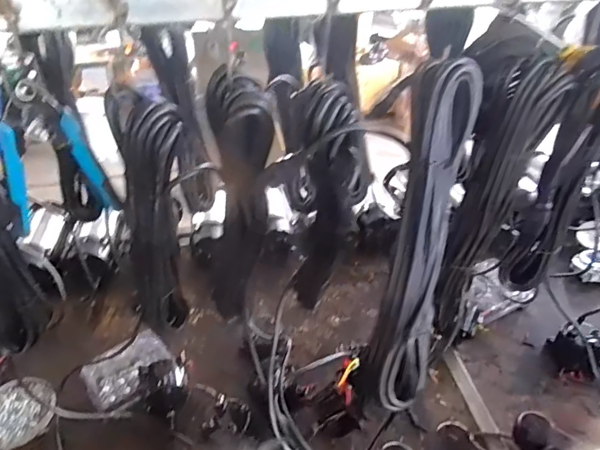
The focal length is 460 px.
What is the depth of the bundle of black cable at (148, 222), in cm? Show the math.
Edge pixels: (134, 88), (174, 328)
True span ≈ 27.7 cm
Span in the image = √((174 - 134)² + (328 - 88)²) = 243 px
Distance from the camera = focal length · true span / span in the image = 460 · 27.7 / 243 = 52.4 cm
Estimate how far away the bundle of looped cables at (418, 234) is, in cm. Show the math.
Edge pixels: (452, 59), (391, 411)
True span ≈ 35.3 cm
Span in the image = √((452 - 391)² + (411 - 59)²) = 357 px
Distance from the camera = focal length · true span / span in the image = 460 · 35.3 / 357 = 45.5 cm
